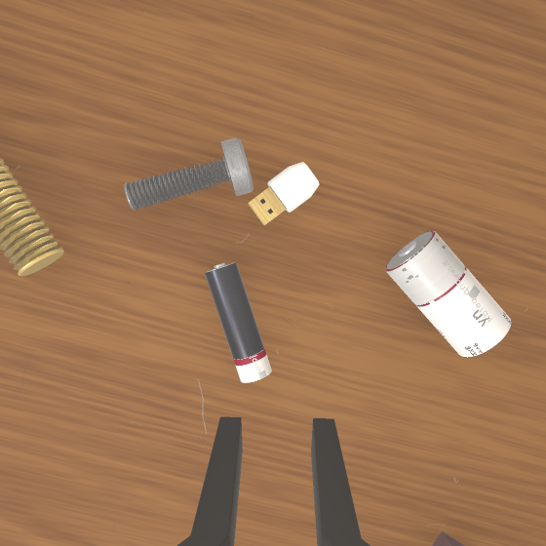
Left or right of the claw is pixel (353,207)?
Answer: right
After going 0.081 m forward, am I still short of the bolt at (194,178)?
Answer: yes
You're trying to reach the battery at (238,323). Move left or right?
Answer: left
